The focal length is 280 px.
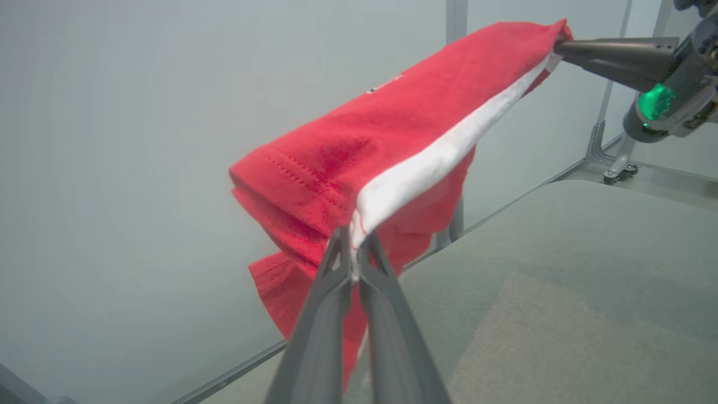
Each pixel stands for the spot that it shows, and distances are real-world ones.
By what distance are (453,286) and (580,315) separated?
0.143 meters

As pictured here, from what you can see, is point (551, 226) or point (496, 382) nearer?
point (496, 382)

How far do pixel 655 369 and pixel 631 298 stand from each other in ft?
0.319

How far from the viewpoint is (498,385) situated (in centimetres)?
25.4

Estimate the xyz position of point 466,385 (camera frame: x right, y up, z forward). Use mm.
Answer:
(102, -163, 257)

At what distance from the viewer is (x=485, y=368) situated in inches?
10.58

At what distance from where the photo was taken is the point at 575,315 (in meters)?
0.305

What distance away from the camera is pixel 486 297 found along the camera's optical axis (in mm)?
344

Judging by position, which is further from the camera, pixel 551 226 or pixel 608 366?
pixel 551 226

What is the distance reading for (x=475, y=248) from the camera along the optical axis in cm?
42.9

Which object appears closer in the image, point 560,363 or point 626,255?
point 560,363

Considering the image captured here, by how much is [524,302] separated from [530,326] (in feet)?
0.117

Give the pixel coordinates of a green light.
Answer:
(656,101)

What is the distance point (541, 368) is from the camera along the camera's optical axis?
26.1 cm

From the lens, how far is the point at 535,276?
0.365 m

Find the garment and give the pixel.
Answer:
(403, 123)

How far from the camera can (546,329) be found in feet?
0.965

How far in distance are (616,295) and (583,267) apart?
0.177 feet

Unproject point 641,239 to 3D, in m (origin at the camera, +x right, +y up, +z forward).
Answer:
(0.439, -0.039, 0.406)
